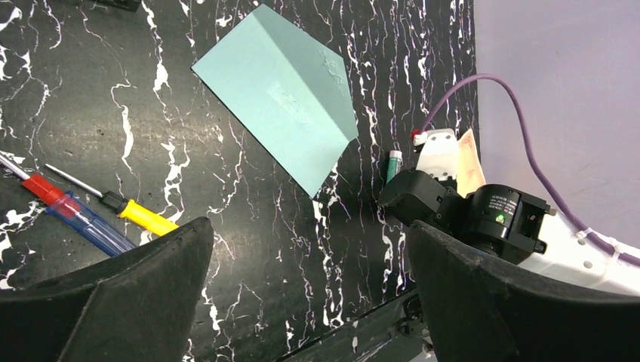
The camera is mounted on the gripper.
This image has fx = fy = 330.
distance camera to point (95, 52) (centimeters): 29
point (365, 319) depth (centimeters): 53
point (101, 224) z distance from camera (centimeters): 28
